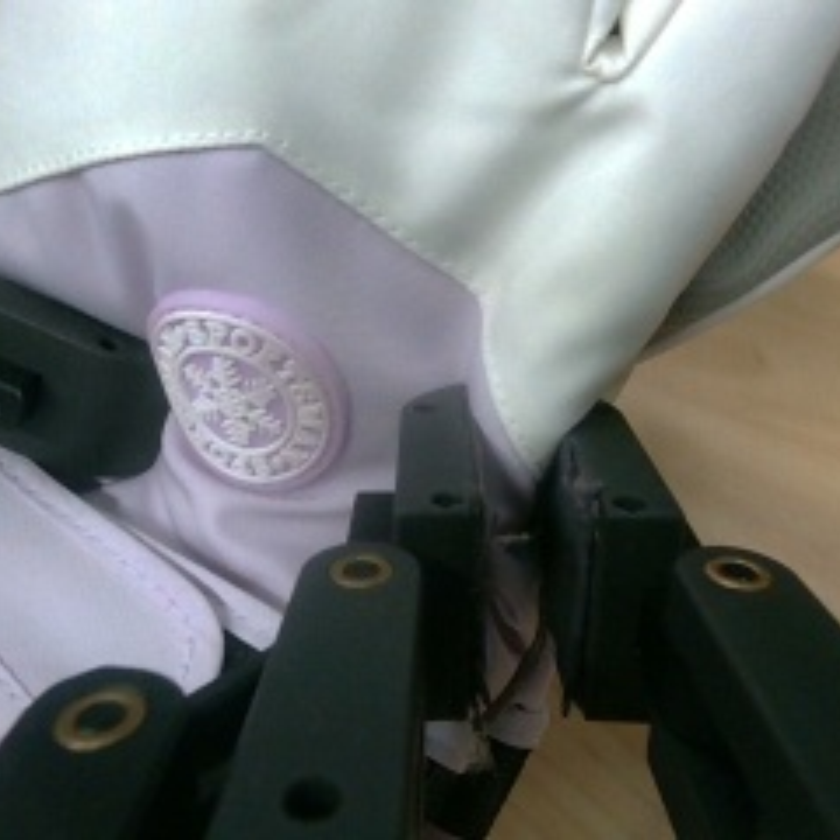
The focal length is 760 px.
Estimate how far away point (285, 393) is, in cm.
9.6
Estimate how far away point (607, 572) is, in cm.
7.6
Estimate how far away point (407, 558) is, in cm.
7.1
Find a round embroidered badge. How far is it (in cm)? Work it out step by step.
Position in the image: (253, 386)
Edge pixels: (222, 294), (286, 486)
Apparent size = √((286 − 222)² + (486 − 294)²) = 202 px
True size ≈ 2.7 cm
Distance = focal length × true size / apparent size = 760 × 2.7 / 202 = 10.2 cm
